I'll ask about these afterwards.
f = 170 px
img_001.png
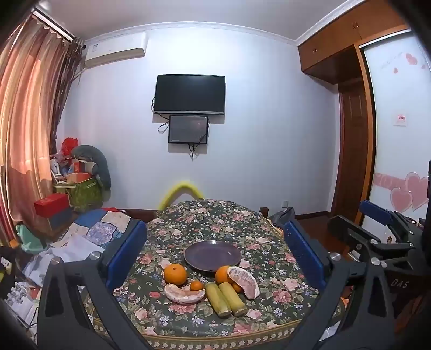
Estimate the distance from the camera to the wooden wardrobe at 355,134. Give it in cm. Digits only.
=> 156
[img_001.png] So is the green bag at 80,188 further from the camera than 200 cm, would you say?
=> no
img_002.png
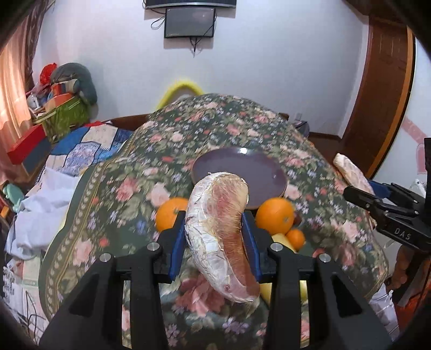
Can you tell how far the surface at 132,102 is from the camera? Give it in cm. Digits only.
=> 132
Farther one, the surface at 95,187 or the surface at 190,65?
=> surface at 190,65
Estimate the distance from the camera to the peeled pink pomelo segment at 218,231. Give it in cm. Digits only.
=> 10
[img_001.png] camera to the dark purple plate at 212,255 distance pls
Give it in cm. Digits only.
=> 53
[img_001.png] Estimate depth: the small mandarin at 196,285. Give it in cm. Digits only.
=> 36
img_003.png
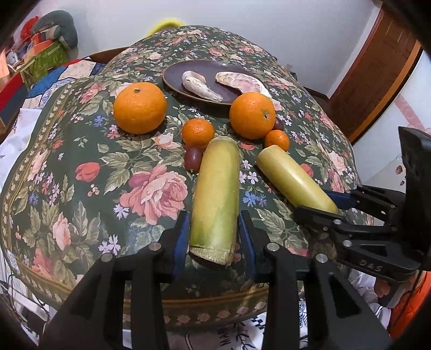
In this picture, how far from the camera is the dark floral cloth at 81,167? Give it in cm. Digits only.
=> 13
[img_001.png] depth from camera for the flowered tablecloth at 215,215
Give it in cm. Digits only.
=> 87
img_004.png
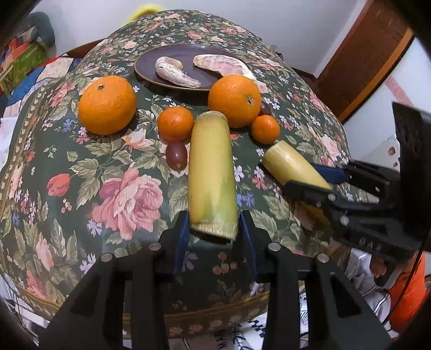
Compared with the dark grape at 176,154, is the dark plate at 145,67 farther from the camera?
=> yes
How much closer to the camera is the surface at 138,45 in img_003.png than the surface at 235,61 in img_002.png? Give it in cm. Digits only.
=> 78
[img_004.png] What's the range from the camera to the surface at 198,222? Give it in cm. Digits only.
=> 10
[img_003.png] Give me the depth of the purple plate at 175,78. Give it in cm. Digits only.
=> 25
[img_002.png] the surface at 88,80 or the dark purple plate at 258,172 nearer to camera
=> dark purple plate at 258,172
